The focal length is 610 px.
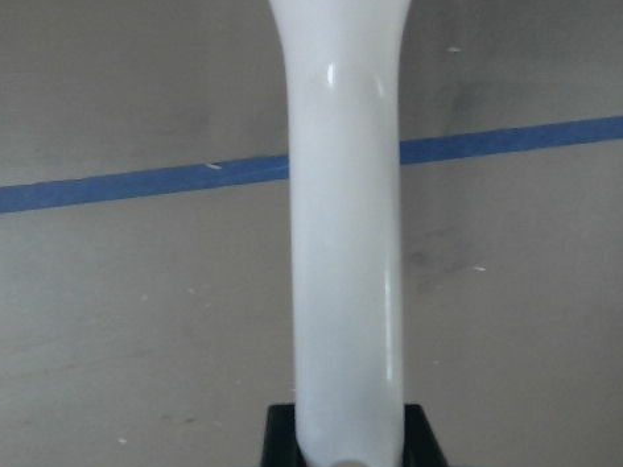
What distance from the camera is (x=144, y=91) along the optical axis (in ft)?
0.715

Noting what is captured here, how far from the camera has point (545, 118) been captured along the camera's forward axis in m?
0.251

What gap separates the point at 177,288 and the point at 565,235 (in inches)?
6.65

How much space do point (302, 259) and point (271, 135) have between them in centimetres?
10.7

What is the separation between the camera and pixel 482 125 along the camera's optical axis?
247 millimetres

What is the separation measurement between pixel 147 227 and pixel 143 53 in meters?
0.065

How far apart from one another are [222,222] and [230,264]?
0.060 ft

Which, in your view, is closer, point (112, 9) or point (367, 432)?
point (367, 432)

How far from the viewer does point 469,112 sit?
0.800ft

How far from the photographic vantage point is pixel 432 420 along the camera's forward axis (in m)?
0.293

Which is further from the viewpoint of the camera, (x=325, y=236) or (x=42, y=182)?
(x=42, y=182)

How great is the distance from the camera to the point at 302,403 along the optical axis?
0.451 ft

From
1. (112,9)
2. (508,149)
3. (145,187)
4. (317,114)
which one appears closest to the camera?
(317,114)

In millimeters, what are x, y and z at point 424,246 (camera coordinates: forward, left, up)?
(260, -48, -5)

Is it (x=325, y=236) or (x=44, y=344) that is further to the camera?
(x=44, y=344)

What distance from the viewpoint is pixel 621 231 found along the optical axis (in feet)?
0.908

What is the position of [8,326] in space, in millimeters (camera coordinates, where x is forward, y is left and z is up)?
(238, 119, -37)

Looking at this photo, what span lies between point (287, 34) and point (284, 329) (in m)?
0.152

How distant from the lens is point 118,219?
0.761ft

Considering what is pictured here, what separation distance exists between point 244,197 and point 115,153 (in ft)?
0.167

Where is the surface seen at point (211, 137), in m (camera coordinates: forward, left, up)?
(0.228, 0.037, 0.036)

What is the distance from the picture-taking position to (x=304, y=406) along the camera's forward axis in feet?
0.449

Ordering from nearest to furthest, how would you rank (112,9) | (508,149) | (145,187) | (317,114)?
1. (317,114)
2. (112,9)
3. (145,187)
4. (508,149)
